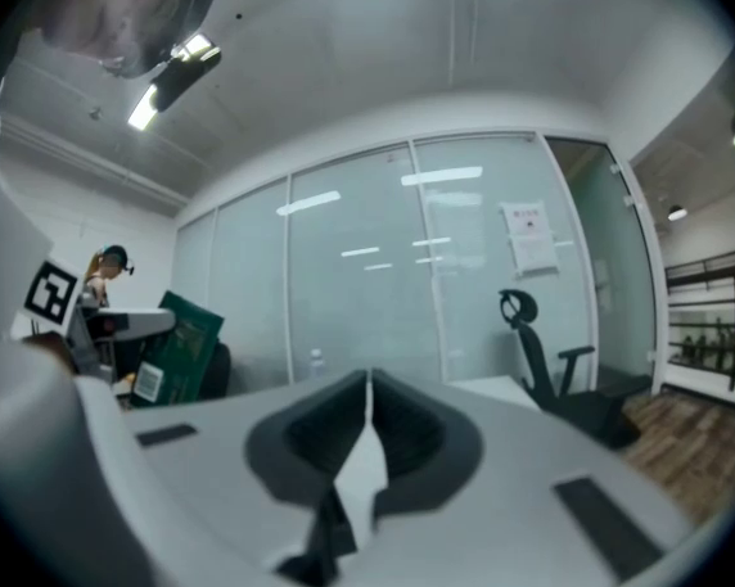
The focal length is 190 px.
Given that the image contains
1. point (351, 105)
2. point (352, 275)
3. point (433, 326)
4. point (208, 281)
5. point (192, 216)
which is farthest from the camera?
point (192, 216)

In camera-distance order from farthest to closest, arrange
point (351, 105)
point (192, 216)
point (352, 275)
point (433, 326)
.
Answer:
point (192, 216) > point (351, 105) > point (352, 275) > point (433, 326)

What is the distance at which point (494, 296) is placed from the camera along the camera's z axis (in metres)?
1.049

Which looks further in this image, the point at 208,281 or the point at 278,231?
the point at 208,281

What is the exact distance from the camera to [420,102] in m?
1.243

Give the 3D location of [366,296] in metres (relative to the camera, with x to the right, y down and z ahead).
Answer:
(-0.004, 0.017, 1.266)

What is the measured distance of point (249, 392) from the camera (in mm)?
1505

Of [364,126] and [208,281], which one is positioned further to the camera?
[208,281]

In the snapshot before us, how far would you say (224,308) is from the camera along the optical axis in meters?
1.645

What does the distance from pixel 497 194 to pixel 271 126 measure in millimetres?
2563

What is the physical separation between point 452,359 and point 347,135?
6.521 ft

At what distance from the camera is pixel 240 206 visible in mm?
1703

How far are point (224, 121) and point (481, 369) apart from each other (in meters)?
3.739

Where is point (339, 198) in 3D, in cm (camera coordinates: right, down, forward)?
(-21.5, -73.2, 137.6)

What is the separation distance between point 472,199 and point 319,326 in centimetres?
137.4

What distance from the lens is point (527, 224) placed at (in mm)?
994

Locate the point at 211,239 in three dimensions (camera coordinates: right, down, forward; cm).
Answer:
(-178.6, -58.7, 179.9)

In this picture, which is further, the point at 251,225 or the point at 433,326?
the point at 251,225

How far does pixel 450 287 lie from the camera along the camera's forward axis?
3.690ft

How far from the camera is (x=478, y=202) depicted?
1.096m

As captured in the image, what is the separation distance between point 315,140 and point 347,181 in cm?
71.3

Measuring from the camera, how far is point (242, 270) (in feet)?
5.261

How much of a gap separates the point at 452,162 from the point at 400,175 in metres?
0.404
